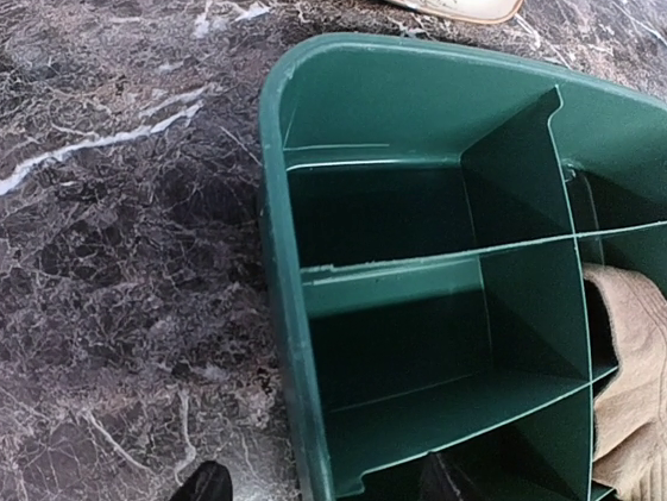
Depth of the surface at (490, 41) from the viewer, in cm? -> About 23.7 centimeters from the camera.
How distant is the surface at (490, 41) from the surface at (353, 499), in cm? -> 28.2 centimeters
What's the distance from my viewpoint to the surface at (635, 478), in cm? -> Its depth is about 13.8 centimeters.
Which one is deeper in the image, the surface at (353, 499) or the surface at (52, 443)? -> The surface at (353, 499) lies farther out.
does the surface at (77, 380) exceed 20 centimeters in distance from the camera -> nope
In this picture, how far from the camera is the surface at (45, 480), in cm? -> About 12.9 centimeters from the camera.
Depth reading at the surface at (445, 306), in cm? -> Estimated at 19.0 centimeters.
